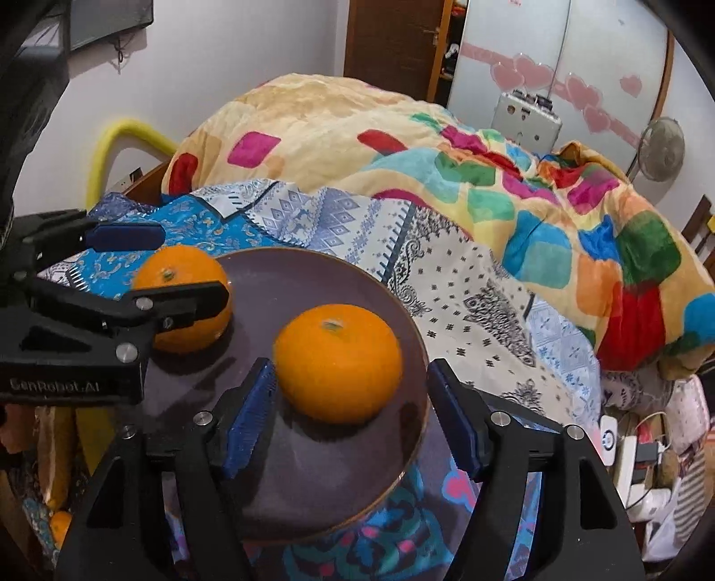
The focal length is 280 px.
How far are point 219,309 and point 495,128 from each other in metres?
1.58

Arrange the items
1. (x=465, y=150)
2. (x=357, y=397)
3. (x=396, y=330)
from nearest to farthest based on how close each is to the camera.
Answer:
(x=357, y=397), (x=396, y=330), (x=465, y=150)

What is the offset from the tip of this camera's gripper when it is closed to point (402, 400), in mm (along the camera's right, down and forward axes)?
(27, 20, 11)

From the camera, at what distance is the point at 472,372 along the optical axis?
0.535ft

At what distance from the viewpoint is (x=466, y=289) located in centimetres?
26.6

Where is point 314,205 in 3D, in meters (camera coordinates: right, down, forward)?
(-0.043, -0.113, 0.328)

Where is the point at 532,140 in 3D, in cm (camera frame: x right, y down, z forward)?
(94.0, -80.2, 101.4)

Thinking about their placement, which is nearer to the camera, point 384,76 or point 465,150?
point 465,150

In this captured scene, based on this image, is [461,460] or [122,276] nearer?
[461,460]

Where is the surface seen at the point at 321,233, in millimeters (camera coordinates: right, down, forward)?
(-35, -77, 330)

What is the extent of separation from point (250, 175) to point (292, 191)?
10.0 cm

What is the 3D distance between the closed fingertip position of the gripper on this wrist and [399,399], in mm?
35

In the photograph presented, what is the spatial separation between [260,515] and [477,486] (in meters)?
0.12

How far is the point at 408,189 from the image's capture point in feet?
1.02

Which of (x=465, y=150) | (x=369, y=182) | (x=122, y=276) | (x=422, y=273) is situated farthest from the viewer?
(x=465, y=150)

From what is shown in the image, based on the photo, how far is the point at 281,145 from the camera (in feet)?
1.34

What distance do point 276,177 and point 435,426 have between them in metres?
0.39

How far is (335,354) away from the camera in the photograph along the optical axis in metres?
0.12

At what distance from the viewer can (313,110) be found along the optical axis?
496 mm

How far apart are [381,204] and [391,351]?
0.23 metres

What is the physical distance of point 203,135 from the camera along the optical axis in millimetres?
475

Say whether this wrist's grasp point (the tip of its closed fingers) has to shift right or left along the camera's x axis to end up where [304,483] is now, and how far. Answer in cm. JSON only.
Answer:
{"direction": "left", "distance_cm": 2.3}

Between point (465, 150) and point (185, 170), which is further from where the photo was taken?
point (465, 150)

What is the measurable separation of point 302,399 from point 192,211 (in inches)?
12.81

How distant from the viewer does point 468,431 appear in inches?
2.73

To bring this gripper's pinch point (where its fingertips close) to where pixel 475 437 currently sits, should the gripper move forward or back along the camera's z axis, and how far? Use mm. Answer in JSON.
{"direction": "back", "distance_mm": 62}

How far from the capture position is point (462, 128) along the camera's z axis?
0.68 meters
